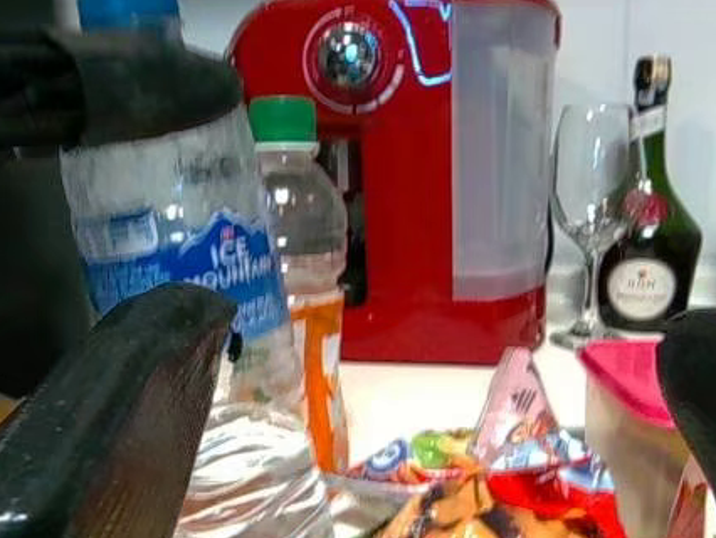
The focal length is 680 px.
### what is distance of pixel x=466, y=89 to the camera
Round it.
19 in

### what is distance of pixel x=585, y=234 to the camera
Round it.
22 in

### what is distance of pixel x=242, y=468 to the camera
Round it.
9 in

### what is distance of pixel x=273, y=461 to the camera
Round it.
9 in

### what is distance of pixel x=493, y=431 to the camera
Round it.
11 in

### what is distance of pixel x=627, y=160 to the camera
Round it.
23 in

